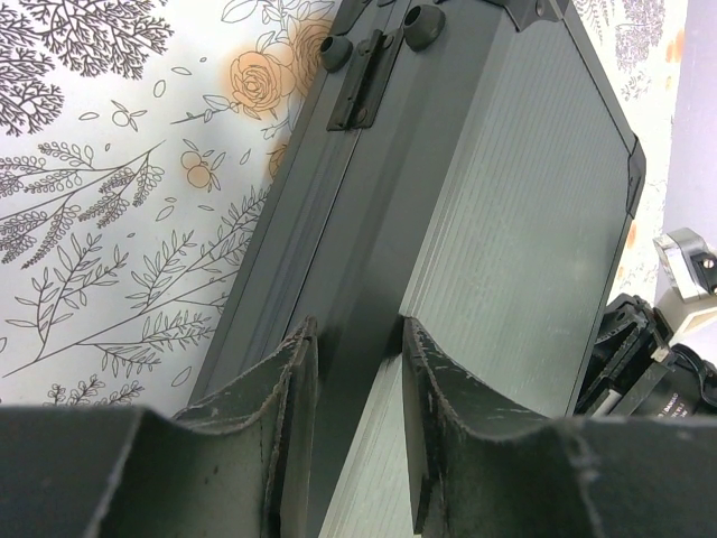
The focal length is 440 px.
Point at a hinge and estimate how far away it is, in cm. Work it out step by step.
Pixel: (374, 55)
Edges: (349, 128), (382, 33)
Size in the image = sqrt((382 - 349)**2 + (128 - 33)**2) = 101 px
Actual size ~ 4.1 cm
Depth = focal length * actual size / size in the image = 440 * 4.1 / 101 = 17.9 cm
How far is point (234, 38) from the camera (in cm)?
19.2
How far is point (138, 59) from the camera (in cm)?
16.9
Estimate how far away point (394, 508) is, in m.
0.165
